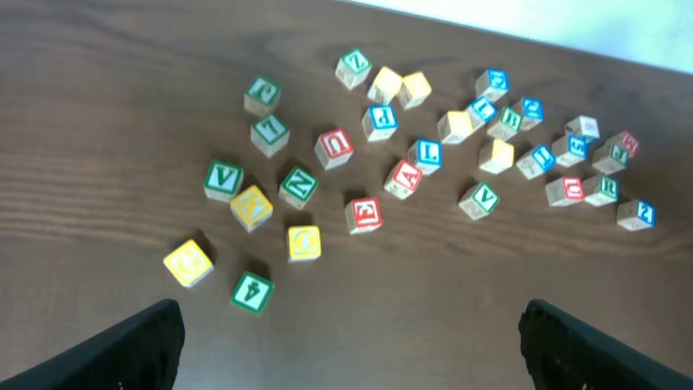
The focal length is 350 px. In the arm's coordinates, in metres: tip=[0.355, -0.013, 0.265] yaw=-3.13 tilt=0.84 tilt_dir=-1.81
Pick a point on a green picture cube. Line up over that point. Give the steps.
Green picture cube: pixel (251, 296)
Going straight down, the gripper lands at: (270, 320)
Offset right in the picture: about -0.020 m
Offset up in the picture: about 0.021 m
Picture right, in the arm's axes = (cos(yaw), sin(yaw)) = (cos(-3.13), sin(-3.13)) = (-1.000, -0.012)
Picture up, in the arm's axes = (-sin(yaw), cos(yaw)) = (0.012, -1.000)
Move = offset right * picture right + offset up * picture up = -0.020 * (-1.000, -0.012) + 0.021 * (0.012, -1.000) = (0.020, -0.021) m
Target = tip + move = (0.355, -0.013) + (0.020, -0.021) = (0.375, -0.034) m
Distance to move = sqrt(0.020^2 + (-0.021)^2) = 0.029 m
Lined up before the move (within 0.02 m)? 0.029 >= 0.02, so no
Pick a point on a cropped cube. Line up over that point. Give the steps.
Cropped cube: pixel (261, 101)
Going straight down, the gripper lands at: (270, 320)
Offset right in the picture: about -0.030 m
Offset up in the picture: about 0.221 m
Picture right, in the arm's axes = (cos(yaw), sin(yaw)) = (cos(-3.13), sin(-3.13)) = (-1.000, -0.012)
Picture up, in the arm's axes = (-sin(yaw), cos(yaw)) = (0.012, -1.000)
Move = offset right * picture right + offset up * picture up = -0.030 * (-1.000, -0.012) + 0.221 * (0.012, -1.000) = (0.033, -0.221) m
Target = tip + move = (0.355, -0.013) + (0.033, -0.221) = (0.388, -0.234) m
Distance to move = sqrt(0.033^2 + (-0.221)^2) = 0.223 m
Lined up before the move (within 0.02 m)? 0.223 >= 0.02, so no
